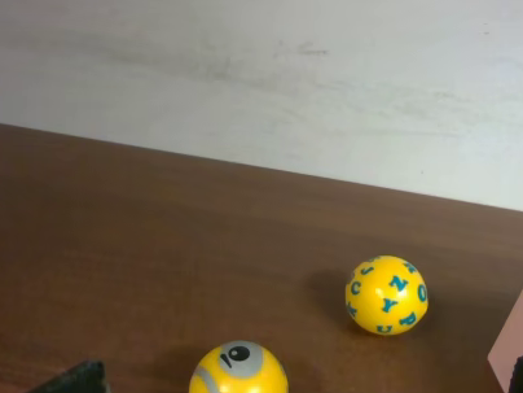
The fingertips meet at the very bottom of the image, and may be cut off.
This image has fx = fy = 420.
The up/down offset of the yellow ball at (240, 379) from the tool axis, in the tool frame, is 4 inches down.
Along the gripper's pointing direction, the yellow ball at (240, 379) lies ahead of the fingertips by 4 inches.
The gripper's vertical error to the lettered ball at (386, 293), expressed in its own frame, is 4 inches down.
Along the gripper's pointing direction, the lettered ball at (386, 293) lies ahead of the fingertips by 8 inches.
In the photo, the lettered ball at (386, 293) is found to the right of the gripper.
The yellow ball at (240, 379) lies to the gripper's left.
